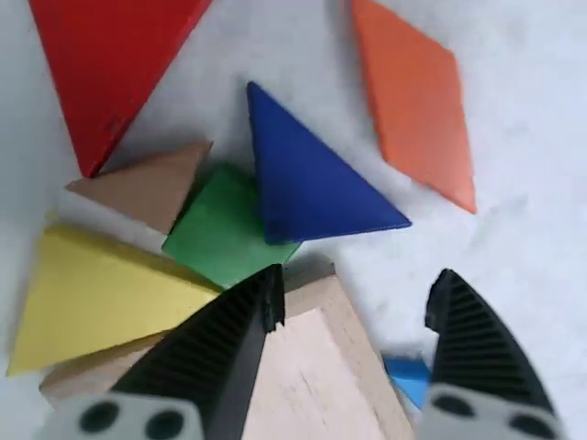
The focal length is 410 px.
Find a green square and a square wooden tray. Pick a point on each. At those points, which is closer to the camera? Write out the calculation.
Green square: at (220, 229), depth ~ 12.9 cm
Square wooden tray: at (312, 367), depth ~ 15.8 cm
Depths: 12.9 < 15.8
Answer: green square
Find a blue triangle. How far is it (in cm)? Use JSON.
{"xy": [307, 183], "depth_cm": 12.3}
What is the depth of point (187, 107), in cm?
12.4
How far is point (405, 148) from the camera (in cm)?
12.5
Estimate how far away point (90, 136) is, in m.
0.118
